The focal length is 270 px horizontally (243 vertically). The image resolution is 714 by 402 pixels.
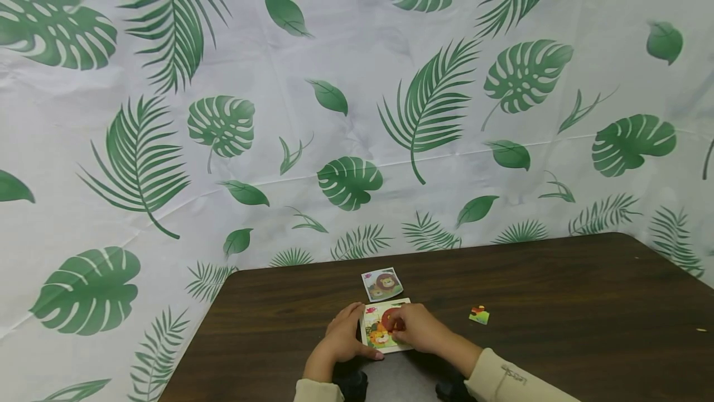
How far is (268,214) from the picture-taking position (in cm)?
64.7

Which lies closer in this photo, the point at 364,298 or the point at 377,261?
the point at 364,298

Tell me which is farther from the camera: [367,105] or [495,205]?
[495,205]

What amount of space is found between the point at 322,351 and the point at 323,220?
1.065 ft

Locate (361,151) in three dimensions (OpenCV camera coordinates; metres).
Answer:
(0.016, -0.120, 0.577)

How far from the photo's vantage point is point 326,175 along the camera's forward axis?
23.88 inches

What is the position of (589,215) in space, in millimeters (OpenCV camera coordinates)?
(579, 38, 655)

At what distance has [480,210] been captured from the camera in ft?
2.124

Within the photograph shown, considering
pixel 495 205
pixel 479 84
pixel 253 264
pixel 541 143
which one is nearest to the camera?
pixel 479 84

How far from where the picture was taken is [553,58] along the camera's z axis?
487 mm

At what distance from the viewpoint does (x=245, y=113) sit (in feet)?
1.741

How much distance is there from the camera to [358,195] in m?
0.627

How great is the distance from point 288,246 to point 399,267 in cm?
28.9

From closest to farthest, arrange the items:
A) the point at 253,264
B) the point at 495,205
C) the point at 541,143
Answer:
the point at 541,143 → the point at 495,205 → the point at 253,264

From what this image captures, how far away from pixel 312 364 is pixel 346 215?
13.77 inches

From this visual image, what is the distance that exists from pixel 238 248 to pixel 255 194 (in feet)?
0.608

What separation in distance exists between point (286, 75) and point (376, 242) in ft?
1.508

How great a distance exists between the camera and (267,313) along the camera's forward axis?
58.5 cm

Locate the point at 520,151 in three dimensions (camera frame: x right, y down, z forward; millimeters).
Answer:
(360, -119, 575)

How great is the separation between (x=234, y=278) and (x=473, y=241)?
0.631 m

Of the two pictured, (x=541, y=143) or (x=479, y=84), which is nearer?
(x=479, y=84)

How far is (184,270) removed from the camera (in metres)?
0.579

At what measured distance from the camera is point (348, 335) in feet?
1.460
